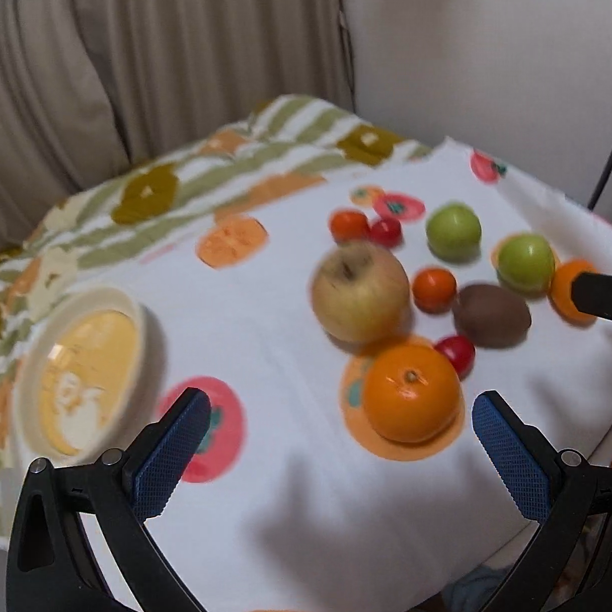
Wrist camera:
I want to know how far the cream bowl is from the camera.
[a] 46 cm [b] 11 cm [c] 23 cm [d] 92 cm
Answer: c
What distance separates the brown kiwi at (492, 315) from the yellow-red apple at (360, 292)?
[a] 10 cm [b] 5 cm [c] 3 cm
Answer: a
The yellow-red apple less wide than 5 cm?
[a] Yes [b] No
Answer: b
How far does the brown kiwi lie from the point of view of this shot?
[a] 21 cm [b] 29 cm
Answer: a
